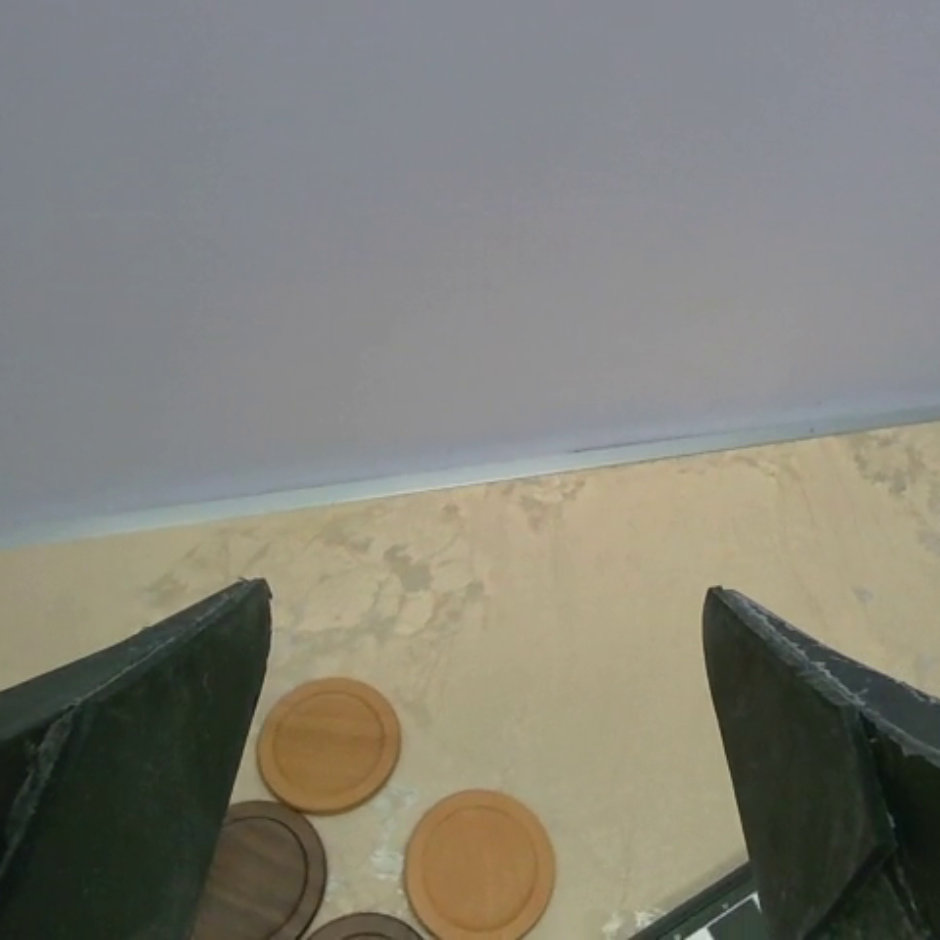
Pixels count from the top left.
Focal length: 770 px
Input: gripper to the tan coaster at (478, 852): go left or go right?
Output: Left
